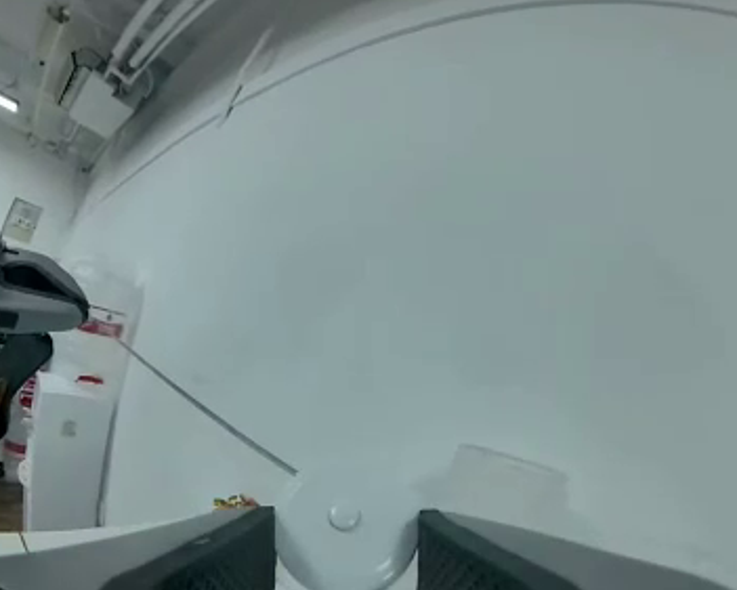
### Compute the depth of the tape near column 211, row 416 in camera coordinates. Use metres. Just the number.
0.686

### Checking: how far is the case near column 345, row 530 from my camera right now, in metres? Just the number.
0.087

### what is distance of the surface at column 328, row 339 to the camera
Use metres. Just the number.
0.590

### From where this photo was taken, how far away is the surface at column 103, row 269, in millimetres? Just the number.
1069

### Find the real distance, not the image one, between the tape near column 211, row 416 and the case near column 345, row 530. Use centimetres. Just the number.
74.3

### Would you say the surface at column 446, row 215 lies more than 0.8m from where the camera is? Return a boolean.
false

